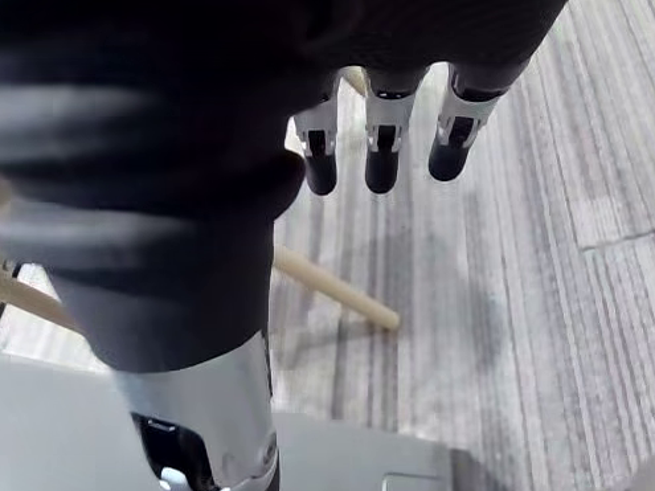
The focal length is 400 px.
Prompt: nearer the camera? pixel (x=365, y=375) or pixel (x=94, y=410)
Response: The closer one is pixel (x=94, y=410).

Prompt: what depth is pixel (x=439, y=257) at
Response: I'd say 49.9 centimetres.

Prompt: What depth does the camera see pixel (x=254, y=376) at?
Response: 6.0 centimetres from the camera.

